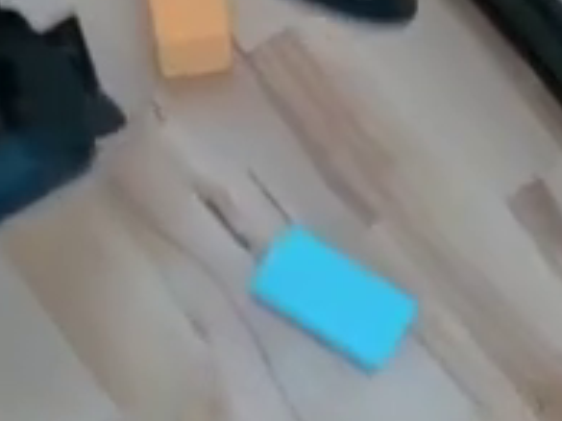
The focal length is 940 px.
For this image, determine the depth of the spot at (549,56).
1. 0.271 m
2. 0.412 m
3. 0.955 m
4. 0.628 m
2.
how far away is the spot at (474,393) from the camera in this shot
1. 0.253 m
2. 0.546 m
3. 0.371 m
3.
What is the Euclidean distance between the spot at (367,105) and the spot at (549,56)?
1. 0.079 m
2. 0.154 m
1.
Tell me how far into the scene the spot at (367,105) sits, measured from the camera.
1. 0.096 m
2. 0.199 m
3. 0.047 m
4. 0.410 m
4.
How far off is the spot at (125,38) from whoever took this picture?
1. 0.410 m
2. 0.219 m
1.
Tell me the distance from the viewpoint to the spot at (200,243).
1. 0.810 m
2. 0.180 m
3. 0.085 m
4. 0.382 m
4.
